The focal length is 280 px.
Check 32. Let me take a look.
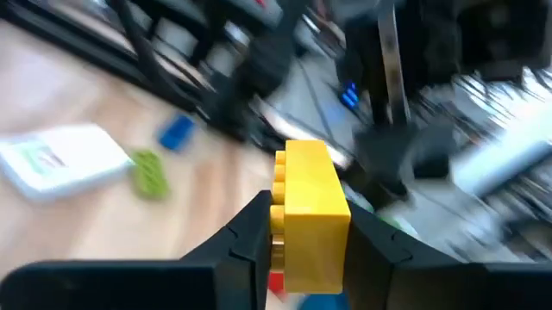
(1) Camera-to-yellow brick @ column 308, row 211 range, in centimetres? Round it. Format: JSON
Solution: {"result_cm": 8}
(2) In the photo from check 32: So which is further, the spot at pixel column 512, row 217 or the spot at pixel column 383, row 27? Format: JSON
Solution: {"result": "spot at pixel column 512, row 217"}
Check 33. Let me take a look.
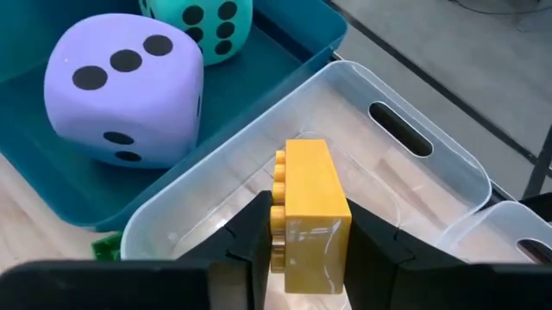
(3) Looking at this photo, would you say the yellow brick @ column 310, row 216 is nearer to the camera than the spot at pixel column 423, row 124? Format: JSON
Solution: {"result": true}
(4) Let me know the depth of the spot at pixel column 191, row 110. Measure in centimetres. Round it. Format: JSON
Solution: {"result_cm": 17}
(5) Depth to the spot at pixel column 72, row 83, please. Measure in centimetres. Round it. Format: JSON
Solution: {"result_cm": 15}
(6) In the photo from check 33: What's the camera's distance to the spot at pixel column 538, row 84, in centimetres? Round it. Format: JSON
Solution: {"result_cm": 194}
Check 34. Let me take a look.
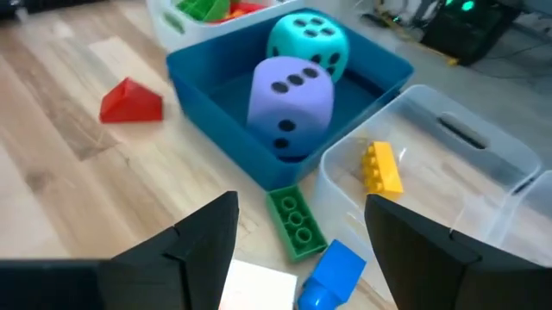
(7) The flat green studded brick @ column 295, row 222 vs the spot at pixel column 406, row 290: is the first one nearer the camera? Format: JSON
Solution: {"result": false}
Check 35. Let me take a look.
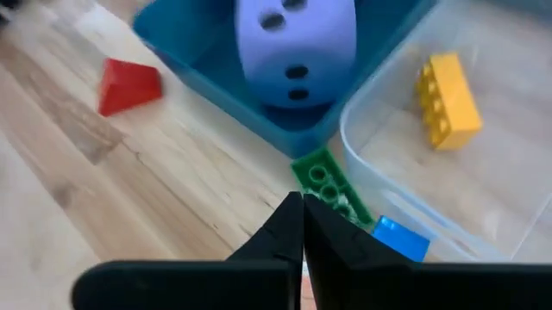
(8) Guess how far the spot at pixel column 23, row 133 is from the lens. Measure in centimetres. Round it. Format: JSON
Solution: {"result_cm": 29}
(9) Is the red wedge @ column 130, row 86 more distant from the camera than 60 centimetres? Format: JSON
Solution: {"result": false}
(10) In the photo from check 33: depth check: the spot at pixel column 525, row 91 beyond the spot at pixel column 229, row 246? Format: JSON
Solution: {"result": true}
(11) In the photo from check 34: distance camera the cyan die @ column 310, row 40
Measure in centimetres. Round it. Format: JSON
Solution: {"result_cm": 33}
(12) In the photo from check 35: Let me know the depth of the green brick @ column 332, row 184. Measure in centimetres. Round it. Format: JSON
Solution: {"result_cm": 20}
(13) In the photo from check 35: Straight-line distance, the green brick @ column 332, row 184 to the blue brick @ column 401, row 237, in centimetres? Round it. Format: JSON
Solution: {"result_cm": 5}
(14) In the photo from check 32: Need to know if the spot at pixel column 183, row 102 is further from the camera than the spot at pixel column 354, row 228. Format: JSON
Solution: {"result": true}
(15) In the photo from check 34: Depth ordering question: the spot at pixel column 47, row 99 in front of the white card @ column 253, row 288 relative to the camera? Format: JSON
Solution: {"result": false}
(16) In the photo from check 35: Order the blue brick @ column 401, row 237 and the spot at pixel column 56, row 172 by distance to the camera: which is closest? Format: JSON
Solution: {"result": "blue brick @ column 401, row 237"}
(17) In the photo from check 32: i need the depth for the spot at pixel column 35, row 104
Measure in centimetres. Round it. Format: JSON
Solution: {"result_cm": 32}
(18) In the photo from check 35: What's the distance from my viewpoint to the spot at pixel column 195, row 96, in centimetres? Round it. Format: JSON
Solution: {"result_cm": 27}
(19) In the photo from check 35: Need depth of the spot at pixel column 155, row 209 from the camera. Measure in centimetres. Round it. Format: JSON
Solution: {"result_cm": 23}
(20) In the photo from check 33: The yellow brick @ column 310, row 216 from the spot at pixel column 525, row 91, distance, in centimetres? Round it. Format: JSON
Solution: {"result_cm": 249}
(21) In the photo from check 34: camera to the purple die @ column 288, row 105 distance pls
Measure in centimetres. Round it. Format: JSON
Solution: {"result_cm": 26}
